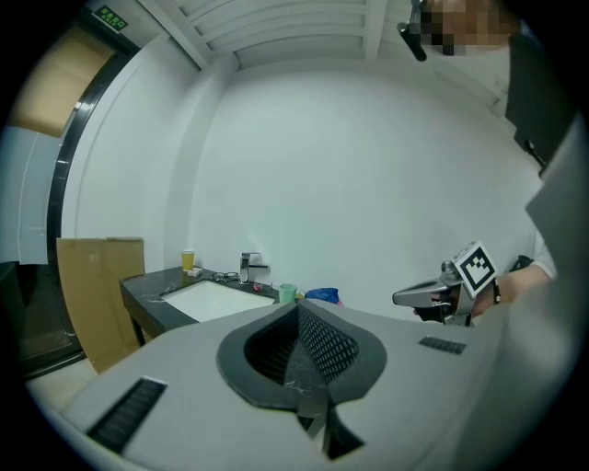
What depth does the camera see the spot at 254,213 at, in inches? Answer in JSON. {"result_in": 30.5}
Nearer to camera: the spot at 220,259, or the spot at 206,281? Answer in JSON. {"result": "spot at 206,281"}
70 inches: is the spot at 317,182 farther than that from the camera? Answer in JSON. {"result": false}
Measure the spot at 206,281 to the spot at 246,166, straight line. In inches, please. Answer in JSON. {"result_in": 28.1}
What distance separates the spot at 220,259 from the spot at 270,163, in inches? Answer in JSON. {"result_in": 26.4}
